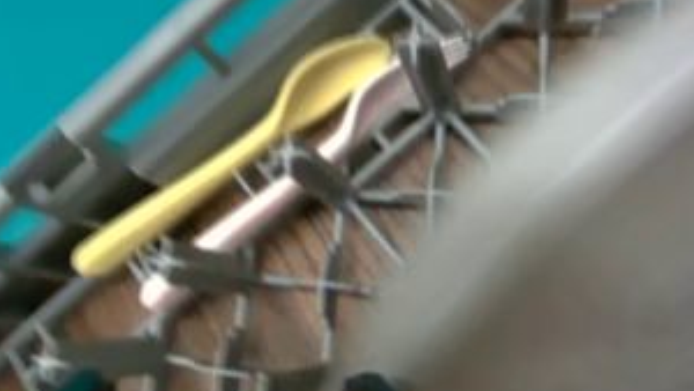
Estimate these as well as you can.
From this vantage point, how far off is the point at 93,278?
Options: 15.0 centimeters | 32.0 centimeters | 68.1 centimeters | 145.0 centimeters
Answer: 32.0 centimeters
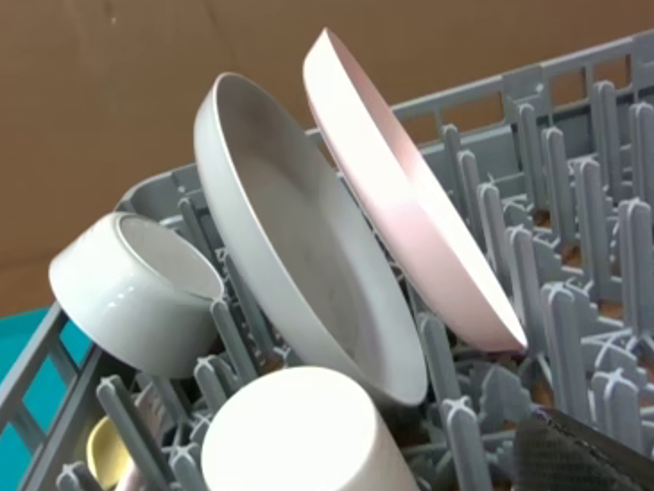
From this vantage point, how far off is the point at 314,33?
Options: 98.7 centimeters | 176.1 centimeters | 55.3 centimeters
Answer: 55.3 centimeters
